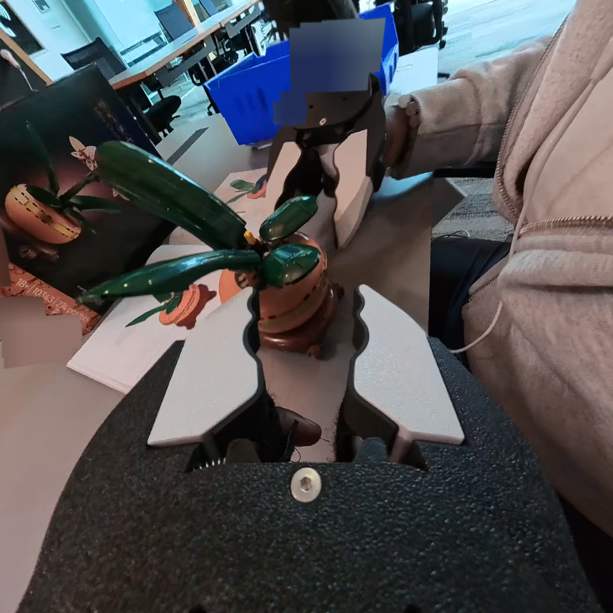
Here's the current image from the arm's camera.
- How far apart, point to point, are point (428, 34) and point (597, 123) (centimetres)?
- 227.6 cm
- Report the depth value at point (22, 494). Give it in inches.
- 8.5 in
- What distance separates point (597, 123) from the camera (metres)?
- 0.133 m
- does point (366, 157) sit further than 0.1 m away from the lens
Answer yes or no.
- Yes
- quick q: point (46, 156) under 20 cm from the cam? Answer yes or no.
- No
